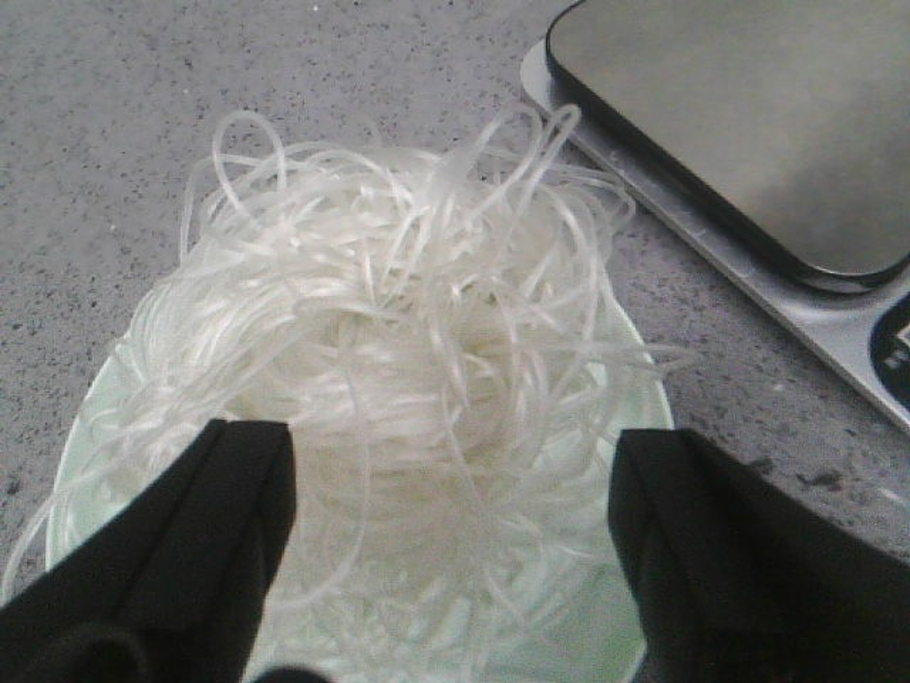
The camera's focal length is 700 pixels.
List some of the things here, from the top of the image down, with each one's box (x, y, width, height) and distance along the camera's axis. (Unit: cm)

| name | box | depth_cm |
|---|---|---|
| silver kitchen scale | [522, 0, 388, 431] | 21.2 |
| white noodle bundle | [54, 108, 614, 575] | 16.3 |
| light green plate | [46, 305, 627, 378] | 17.5 |

